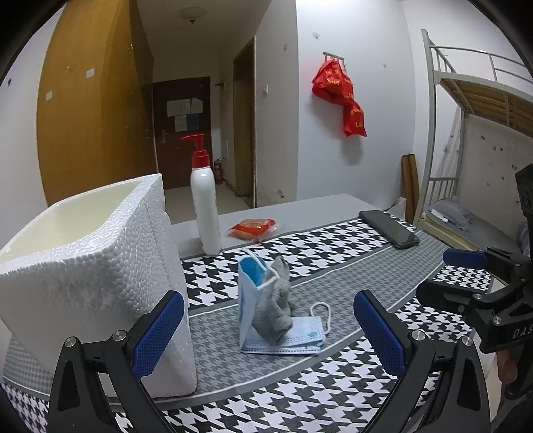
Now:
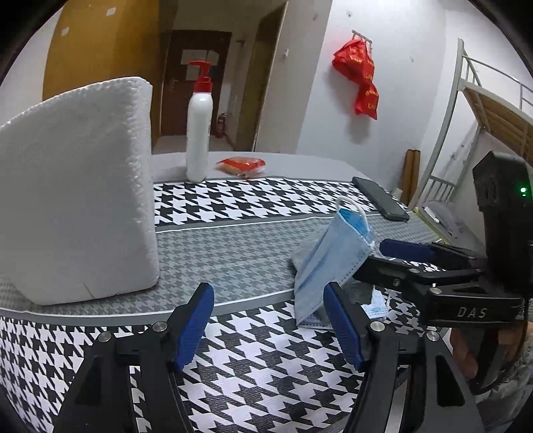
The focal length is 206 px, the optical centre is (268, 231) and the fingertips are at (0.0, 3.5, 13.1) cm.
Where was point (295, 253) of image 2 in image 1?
[322, 313]
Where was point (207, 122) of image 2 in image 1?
[213, 196]
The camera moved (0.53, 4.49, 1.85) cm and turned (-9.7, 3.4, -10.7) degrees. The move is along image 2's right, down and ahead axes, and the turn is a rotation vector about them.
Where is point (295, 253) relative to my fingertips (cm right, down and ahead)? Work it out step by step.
In image 1: (322, 313)
Lens distortion: too large to triangulate
Depth by eye ≈ 21.1 cm
Right of the camera = (x - centre x) * depth / focal length = (295 - 268) * 21.1 / 206 = 2.8 cm
Down from the camera = (y - centre y) * depth / focal length = (253 - 231) * 21.1 / 206 = 2.3 cm
Offset = (right, down, depth) - fingertips = (2.8, 2.3, 21.1) - (0.0, 3.5, 13.1) = (2.8, -1.2, 8.0) cm
Between the fingers? no
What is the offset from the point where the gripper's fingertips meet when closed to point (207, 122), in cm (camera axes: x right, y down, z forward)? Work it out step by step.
In image 1: (213, 196)
Lens distortion: too large to triangulate
Depth by eye ≈ 26.8 cm
Right of the camera ≈ -9.1 cm
Down from the camera ≈ -16.6 cm
Offset = (right, down, depth) - fingertips = (-9.1, -16.6, 26.8) - (0.0, 3.5, 13.1) = (-9.1, -20.1, 13.7) cm
Between the fingers? no
